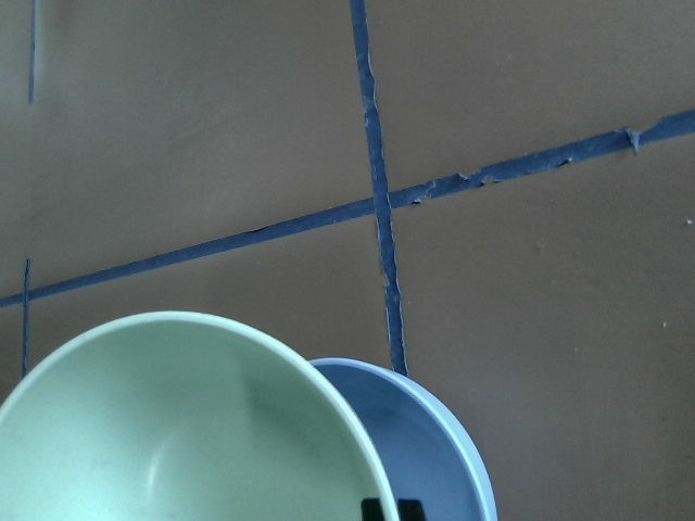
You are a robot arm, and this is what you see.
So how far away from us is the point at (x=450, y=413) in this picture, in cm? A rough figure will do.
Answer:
25 centimetres
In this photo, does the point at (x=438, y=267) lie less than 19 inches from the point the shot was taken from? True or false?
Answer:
true
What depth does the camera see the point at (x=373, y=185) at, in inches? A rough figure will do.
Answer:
12 inches
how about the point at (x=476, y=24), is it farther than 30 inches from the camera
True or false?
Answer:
false
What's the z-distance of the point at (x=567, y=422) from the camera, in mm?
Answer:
229 millimetres
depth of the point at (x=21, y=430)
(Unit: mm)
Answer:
173 millimetres
